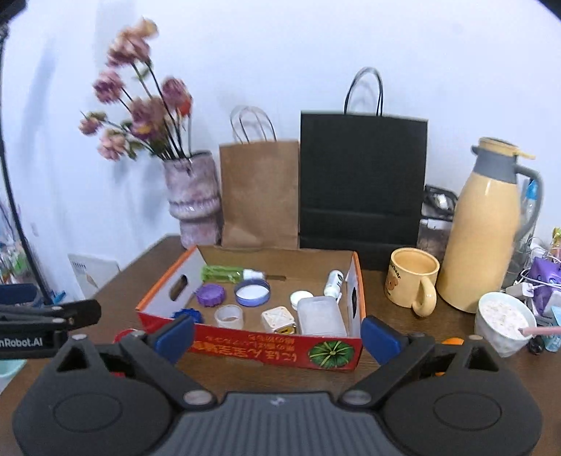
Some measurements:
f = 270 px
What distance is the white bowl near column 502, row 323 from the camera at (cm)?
29.6
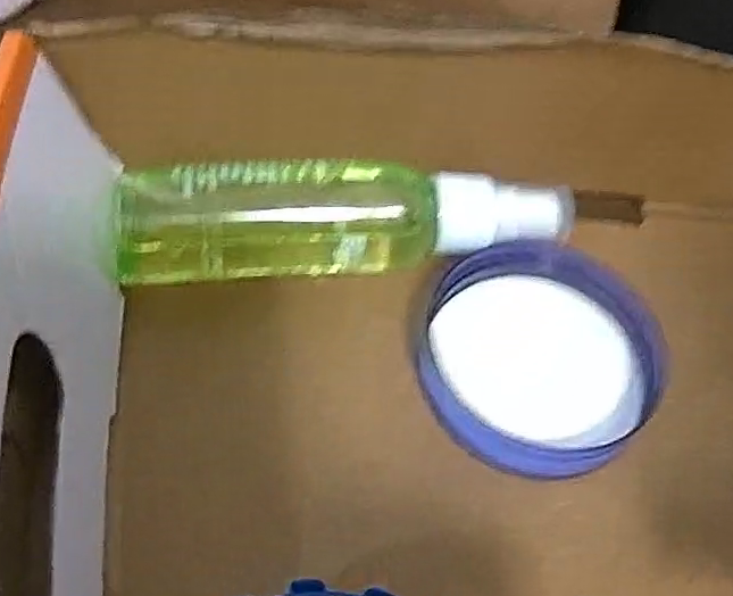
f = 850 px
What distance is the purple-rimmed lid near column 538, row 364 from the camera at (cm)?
23.0
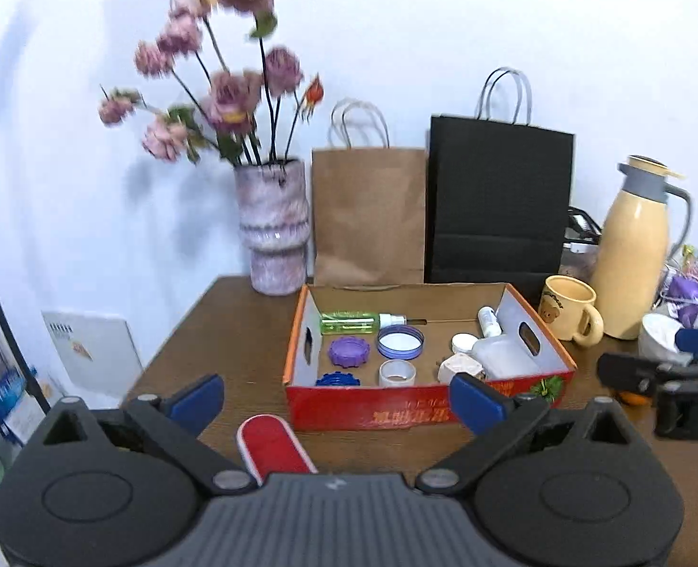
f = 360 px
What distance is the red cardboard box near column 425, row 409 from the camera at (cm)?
35.2
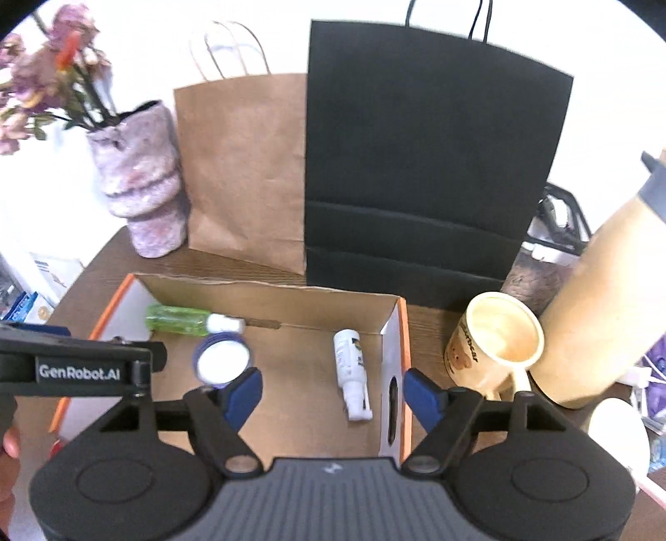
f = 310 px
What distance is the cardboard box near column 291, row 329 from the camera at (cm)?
36.8
